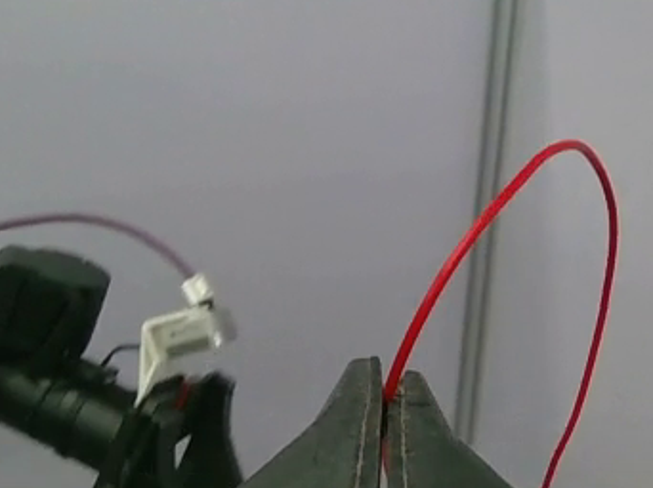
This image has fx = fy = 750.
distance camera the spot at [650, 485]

784 mm.

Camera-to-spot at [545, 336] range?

938 mm.

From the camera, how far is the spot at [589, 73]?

812 mm.

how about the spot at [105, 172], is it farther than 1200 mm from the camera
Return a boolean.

False

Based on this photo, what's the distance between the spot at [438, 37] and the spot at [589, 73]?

198 mm.

